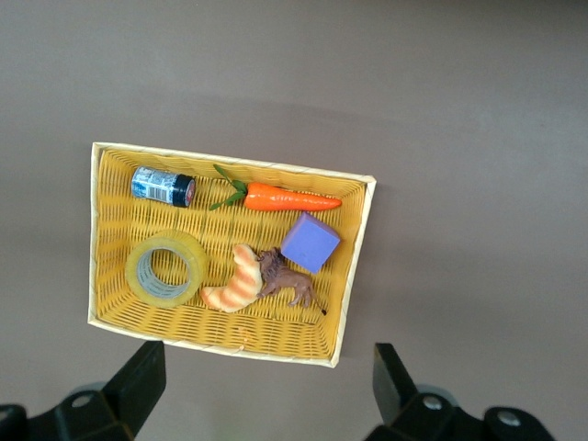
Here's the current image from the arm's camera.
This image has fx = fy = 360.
Operator: How far is the spot at pixel (x=245, y=220) from me, looking through this camera?
Robot: 55.8 cm
Operator: Say the depth of the spot at pixel (x=536, y=73).
Robot: 50.9 cm
Operator: Estimate the camera's range to the spot at pixel (x=503, y=95).
Robot: 51.5 cm
Operator: How far is the spot at pixel (x=245, y=220) away from the spot at pixel (x=38, y=225)?
Robot: 34.1 cm
